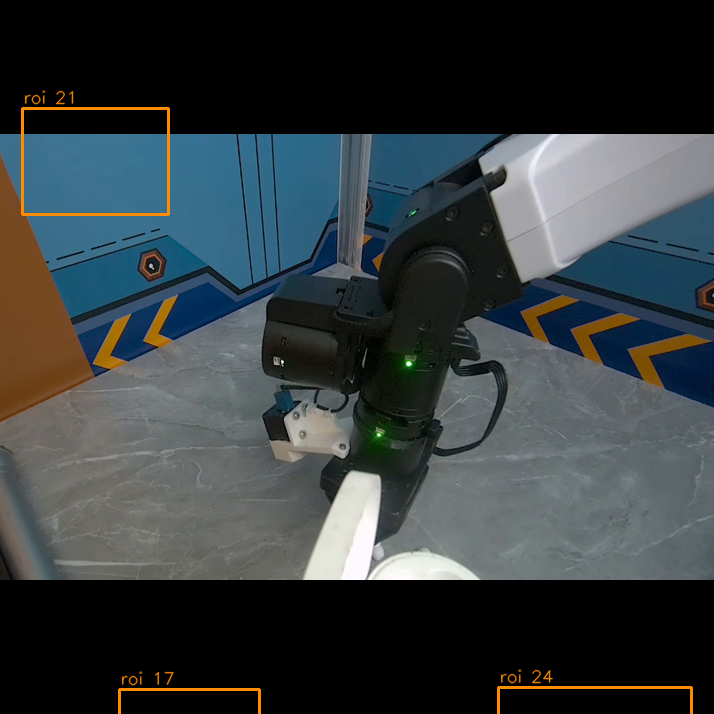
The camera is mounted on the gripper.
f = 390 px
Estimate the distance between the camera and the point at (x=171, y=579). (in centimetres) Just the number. 31.4
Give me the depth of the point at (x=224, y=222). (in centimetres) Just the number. 64.6
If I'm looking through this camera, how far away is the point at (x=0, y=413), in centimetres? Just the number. 45.5
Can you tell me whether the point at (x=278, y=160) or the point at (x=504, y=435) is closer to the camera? point at (x=504, y=435)
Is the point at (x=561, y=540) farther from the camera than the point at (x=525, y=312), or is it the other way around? point at (x=525, y=312)
